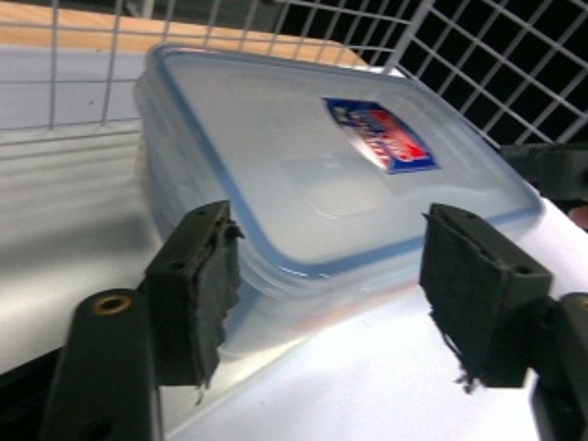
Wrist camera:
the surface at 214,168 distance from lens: 11.5cm
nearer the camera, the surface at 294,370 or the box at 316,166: the box at 316,166
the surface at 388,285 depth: 14.2cm
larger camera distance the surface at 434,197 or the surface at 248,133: the surface at 434,197
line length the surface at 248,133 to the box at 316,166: 2.8cm
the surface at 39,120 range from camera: 20.5cm
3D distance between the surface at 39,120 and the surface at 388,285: 19.2cm
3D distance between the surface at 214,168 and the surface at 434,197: 10.5cm
